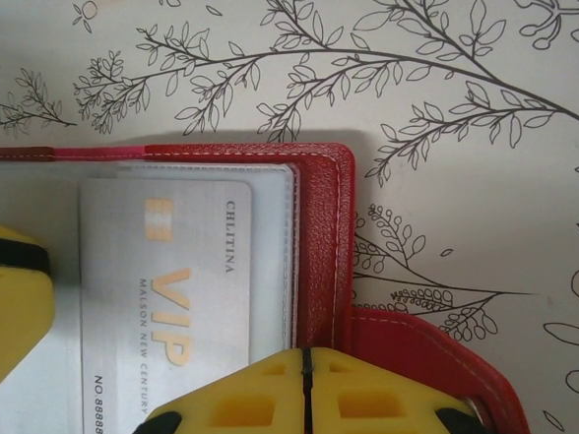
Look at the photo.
In this image, which is closer: the point at (69,432) or the point at (298,294)?
the point at (298,294)
How far into the scene is the point at (127,356), counting from the camera?
0.106 m
How far off is the point at (555,327) from whoever took this picture?
0.085 m
How far does the point at (69,432) sit from the point at (298,294)?
0.085 m
I want to know how far the point at (550,62) is from the camera.
0.083 m
